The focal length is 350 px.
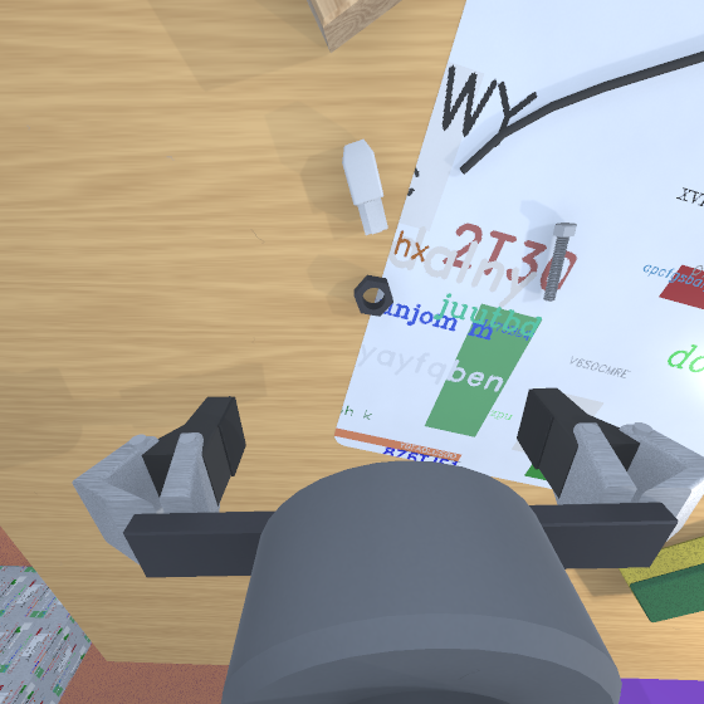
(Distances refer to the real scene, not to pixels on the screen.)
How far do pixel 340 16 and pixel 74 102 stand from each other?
12.9 cm

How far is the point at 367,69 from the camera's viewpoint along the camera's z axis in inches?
5.90

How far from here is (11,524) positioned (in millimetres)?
314

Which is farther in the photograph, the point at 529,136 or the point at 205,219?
the point at 205,219

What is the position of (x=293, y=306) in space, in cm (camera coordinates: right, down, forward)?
(-3.4, -2.7, 20.4)

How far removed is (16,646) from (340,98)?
209.3 cm

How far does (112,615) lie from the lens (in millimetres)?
391

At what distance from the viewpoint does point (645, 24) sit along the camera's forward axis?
0.140 m

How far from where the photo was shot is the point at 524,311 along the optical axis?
0.201 meters

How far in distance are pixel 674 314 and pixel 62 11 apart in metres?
0.332

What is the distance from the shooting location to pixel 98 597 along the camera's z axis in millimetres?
373

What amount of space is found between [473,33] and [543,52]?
0.031m

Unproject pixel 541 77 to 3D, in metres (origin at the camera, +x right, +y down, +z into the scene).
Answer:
(0.081, -0.118, 0.149)

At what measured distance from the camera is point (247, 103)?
0.515ft

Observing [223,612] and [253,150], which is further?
[223,612]

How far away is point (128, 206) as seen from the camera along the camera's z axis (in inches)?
7.07

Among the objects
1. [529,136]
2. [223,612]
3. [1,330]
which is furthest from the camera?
[223,612]
